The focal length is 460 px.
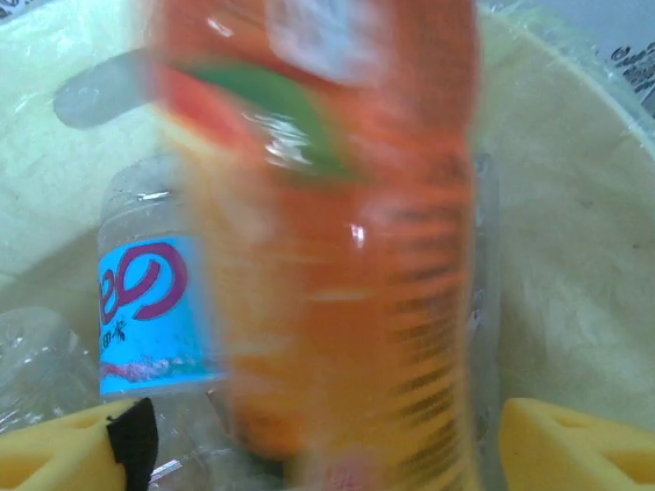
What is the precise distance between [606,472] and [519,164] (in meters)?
0.12

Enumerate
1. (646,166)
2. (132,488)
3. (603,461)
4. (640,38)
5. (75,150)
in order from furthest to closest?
(640,38)
(75,150)
(646,166)
(132,488)
(603,461)

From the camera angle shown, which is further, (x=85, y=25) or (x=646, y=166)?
(x=85, y=25)

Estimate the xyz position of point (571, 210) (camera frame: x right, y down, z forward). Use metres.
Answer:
(0.079, -0.011, 0.148)

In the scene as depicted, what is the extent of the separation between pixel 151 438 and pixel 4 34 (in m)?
0.15

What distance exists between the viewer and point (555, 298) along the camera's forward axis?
16.7 centimetres

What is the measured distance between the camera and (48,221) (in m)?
0.20

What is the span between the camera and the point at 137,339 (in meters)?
0.14

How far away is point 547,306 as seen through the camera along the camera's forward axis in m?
0.17

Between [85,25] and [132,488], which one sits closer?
[132,488]

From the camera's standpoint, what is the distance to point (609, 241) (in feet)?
0.44

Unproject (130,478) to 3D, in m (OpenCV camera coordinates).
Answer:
(-0.037, 0.044, 0.086)

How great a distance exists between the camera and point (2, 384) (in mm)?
161

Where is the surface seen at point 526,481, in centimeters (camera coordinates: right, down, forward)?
(3.8, 4.5, 8.6)

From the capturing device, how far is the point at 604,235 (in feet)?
0.45

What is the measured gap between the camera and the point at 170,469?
13.0 centimetres

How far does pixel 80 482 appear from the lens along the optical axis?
0.07m

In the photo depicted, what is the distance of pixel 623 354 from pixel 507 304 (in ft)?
0.23

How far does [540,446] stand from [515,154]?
4.39 inches

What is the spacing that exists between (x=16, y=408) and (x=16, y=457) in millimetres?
110

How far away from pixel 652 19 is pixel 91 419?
43.2 cm

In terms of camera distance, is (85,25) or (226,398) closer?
(226,398)

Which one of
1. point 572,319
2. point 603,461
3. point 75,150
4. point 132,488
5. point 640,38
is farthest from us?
point 640,38
